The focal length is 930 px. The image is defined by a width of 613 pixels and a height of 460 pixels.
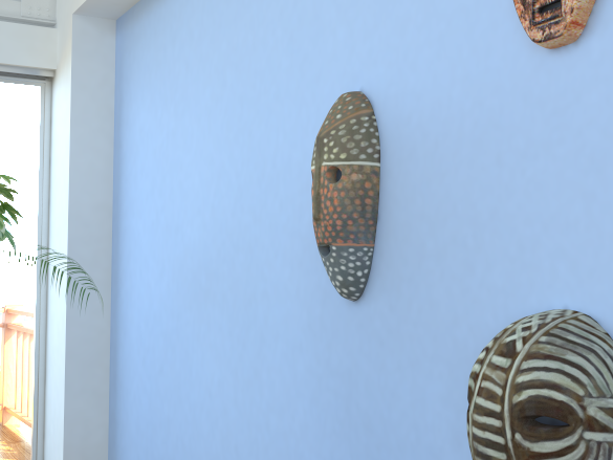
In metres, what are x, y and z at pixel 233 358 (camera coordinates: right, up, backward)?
(-0.24, -0.42, -3.08)

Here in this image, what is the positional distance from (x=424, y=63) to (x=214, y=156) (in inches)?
51.4

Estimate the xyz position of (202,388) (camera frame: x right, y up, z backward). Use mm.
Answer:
(-362, -556, -3313)

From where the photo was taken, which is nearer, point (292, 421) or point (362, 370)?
point (362, 370)

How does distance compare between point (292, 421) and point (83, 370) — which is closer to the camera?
point (292, 421)

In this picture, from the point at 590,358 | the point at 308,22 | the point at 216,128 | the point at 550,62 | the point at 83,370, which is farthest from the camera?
the point at 83,370

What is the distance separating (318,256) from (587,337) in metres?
1.10

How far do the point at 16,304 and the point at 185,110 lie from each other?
163 cm

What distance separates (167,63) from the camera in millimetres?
3763

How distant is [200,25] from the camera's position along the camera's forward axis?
3437 millimetres

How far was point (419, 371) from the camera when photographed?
82.9 inches

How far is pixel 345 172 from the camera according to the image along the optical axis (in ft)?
7.50

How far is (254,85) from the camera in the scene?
2989 mm

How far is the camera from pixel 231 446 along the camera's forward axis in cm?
307

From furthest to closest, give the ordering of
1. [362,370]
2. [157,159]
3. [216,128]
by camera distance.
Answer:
[157,159]
[216,128]
[362,370]

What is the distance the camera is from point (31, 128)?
4.67 m

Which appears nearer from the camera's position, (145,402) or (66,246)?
(145,402)

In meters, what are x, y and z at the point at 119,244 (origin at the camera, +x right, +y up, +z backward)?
(-0.84, -0.07, -4.28)

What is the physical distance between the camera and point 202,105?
339 centimetres

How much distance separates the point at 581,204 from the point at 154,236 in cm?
245

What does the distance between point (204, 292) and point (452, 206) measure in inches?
59.0

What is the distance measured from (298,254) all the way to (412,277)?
0.60 metres

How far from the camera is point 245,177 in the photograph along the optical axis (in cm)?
303
